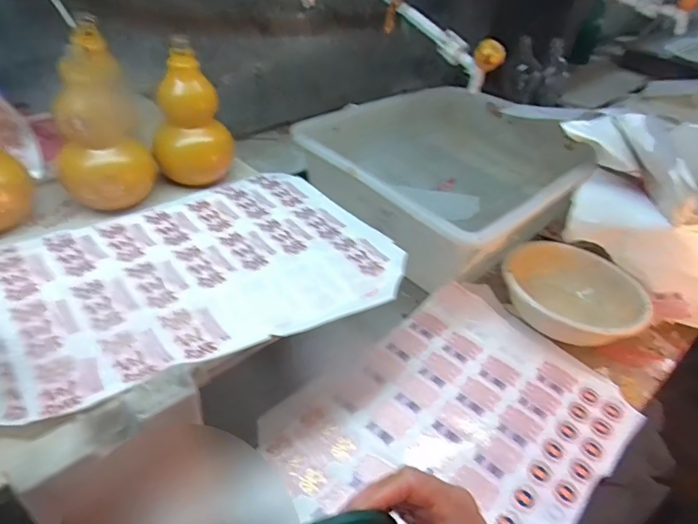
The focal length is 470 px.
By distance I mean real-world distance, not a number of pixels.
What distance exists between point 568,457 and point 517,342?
0.161m

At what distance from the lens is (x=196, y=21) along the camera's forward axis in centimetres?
84.0

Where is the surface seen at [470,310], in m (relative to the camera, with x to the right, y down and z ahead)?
(0.168, 0.067, 0.651)

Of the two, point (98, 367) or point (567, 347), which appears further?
point (567, 347)

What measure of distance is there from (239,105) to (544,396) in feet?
2.620

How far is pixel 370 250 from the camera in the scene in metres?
0.558

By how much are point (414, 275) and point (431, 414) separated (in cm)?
23.6

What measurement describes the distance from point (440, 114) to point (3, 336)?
0.840m

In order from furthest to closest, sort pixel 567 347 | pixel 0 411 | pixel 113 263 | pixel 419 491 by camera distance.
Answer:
pixel 567 347 → pixel 113 263 → pixel 0 411 → pixel 419 491

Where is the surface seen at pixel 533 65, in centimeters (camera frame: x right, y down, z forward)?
(44.1, -47.0, 112.7)

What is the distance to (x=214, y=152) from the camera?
0.607 m

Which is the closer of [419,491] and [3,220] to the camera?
[419,491]

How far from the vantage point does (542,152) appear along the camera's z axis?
88.8cm

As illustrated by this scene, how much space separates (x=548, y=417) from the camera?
21.49 inches

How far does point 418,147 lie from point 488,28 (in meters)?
0.515

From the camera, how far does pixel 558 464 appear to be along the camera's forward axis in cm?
50.2

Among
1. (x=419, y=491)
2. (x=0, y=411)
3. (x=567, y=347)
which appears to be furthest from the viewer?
(x=567, y=347)

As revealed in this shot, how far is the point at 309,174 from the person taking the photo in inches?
31.02

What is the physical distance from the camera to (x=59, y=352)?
407mm

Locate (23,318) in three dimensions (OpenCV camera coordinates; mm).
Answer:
(-297, 52, 430)

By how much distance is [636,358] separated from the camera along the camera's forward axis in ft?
2.107

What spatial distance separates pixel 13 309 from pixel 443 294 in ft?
1.629
